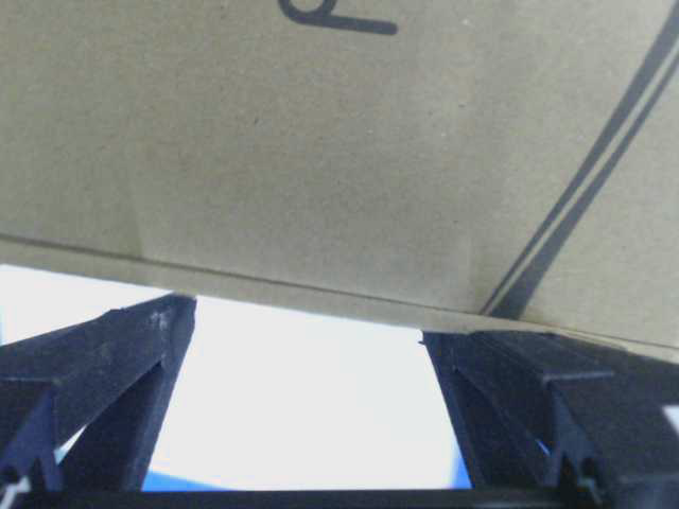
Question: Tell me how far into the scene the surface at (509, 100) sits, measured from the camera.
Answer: 4.3 inches

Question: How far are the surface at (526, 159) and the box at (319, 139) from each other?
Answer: 1.4 inches

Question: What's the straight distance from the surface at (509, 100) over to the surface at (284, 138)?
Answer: 1.5 inches

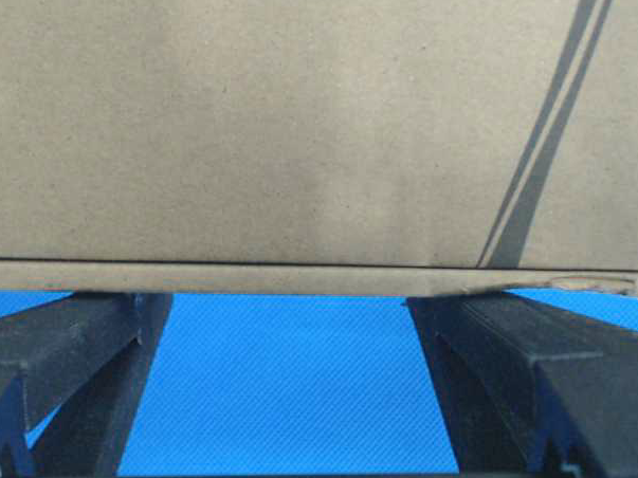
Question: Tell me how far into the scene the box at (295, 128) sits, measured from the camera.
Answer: 4.3 inches

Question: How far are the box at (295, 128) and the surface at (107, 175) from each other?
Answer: 1.3 inches

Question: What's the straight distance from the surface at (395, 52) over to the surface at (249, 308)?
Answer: 4.1 inches

